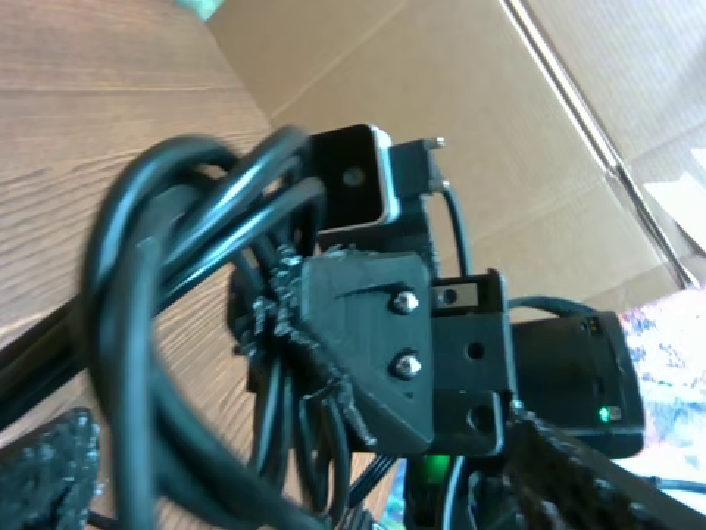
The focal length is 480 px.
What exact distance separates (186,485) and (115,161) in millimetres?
525

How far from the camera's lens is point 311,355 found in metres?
0.117

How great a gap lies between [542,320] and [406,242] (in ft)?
0.277

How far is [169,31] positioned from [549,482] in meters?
0.837

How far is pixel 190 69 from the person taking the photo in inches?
28.91

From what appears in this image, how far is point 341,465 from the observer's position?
0.461 ft

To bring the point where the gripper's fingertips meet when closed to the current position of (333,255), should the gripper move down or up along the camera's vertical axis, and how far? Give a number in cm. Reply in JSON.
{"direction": "up", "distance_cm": 3.6}

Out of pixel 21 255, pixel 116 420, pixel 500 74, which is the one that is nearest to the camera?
pixel 116 420

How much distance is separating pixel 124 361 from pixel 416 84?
807 millimetres

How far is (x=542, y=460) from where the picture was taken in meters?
0.086

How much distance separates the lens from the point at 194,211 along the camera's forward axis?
0.074 metres

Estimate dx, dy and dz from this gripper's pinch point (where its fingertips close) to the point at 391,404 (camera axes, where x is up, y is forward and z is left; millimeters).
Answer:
(-6, 45, -20)

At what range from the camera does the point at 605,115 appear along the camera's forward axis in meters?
0.740

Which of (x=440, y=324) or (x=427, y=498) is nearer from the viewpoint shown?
(x=440, y=324)

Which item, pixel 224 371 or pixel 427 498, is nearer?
pixel 427 498

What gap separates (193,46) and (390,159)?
0.718 m

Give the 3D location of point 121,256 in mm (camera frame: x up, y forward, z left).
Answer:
(1, 63, 32)

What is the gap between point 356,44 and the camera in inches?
31.47

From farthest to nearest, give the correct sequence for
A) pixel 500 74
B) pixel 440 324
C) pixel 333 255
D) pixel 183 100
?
1. pixel 500 74
2. pixel 183 100
3. pixel 440 324
4. pixel 333 255

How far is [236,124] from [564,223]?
21.96 inches

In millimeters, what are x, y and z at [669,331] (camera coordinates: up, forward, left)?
(-110, 832, -520)

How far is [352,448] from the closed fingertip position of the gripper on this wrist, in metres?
0.064

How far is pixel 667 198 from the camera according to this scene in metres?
0.754

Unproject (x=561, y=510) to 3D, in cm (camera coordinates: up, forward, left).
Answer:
(-4.1, 8.3, -3.5)

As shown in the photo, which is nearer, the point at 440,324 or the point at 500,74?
the point at 440,324

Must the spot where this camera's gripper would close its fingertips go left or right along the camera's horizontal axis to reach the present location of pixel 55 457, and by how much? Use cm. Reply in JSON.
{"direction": "left", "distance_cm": 4.0}

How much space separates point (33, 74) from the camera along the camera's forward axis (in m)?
0.468
